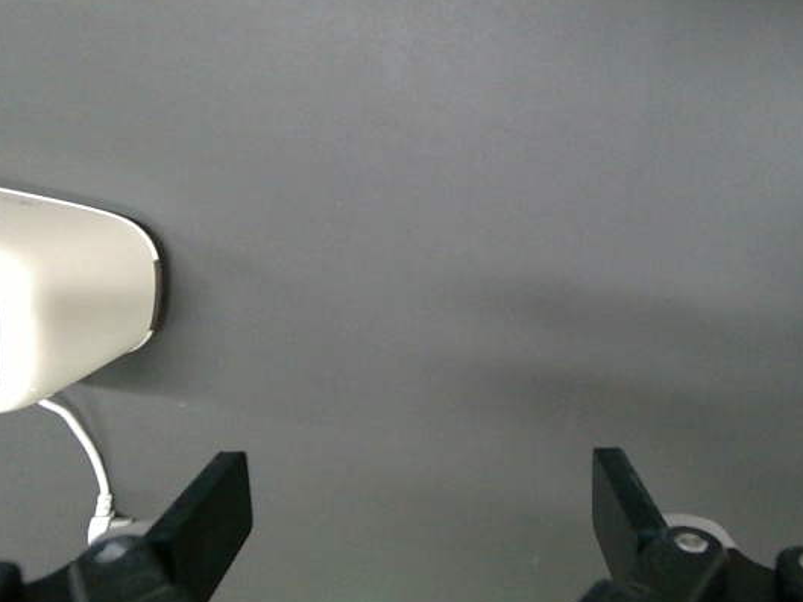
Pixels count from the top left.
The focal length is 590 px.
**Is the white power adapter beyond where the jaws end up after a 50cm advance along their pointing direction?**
no

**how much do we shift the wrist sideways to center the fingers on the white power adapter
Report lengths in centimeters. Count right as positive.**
-27.9

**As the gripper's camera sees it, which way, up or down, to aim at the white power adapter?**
up

